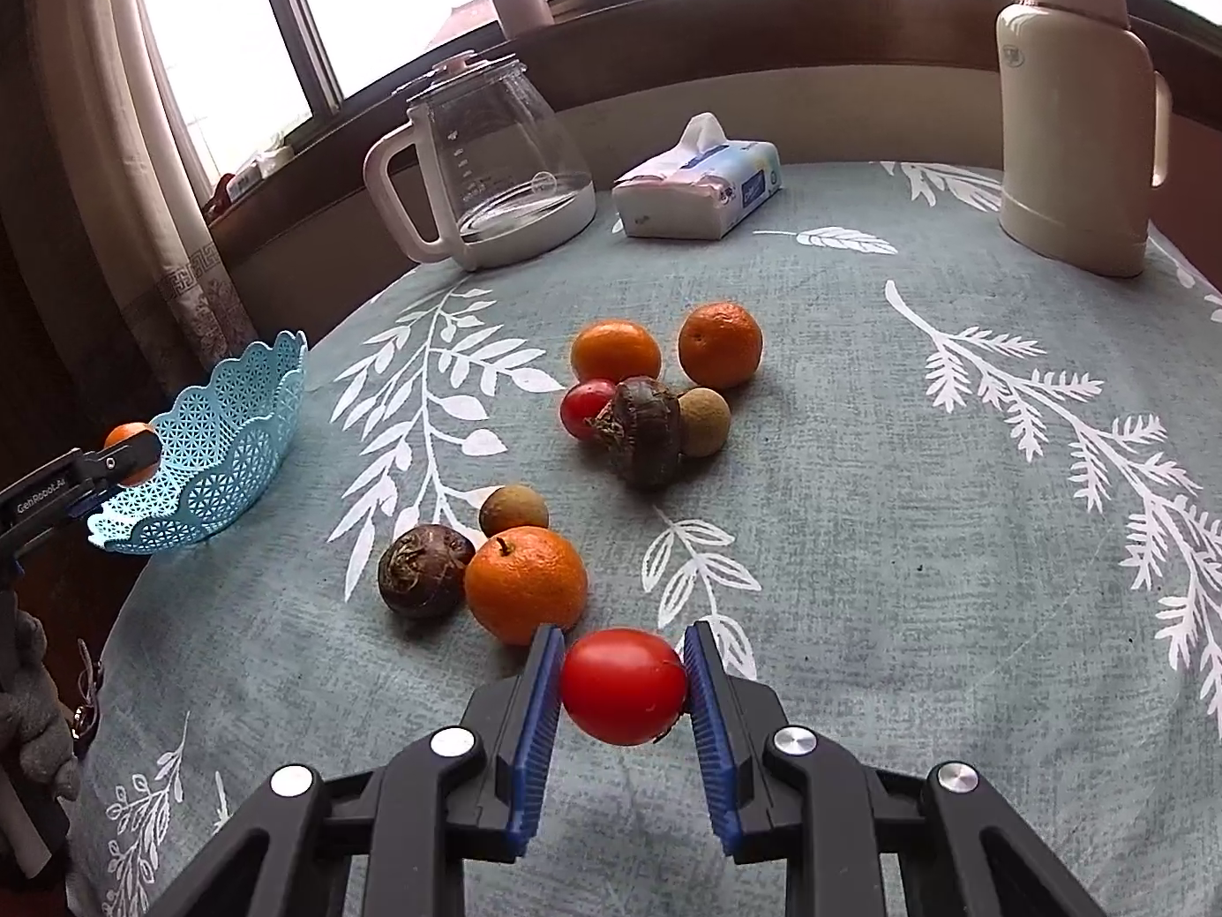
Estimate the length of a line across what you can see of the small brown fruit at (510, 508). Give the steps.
Real span: about 2.5 cm
Edge pixels: (479, 514), (545, 503)
Apparent span = sqrt((545 - 479)^2 + (514 - 503)^2) = 67 px
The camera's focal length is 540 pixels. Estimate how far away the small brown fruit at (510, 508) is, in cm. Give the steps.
Depth = focal length * real span / apparent span = 540 * 2.5 / 67 = 20.1 cm
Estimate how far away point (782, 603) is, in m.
0.16
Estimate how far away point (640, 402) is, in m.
0.19
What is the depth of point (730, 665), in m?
0.15
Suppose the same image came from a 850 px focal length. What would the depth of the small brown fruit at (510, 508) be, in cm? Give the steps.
Depth = focal length * real span / apparent span = 850 * 2.5 / 67 = 31.7 cm
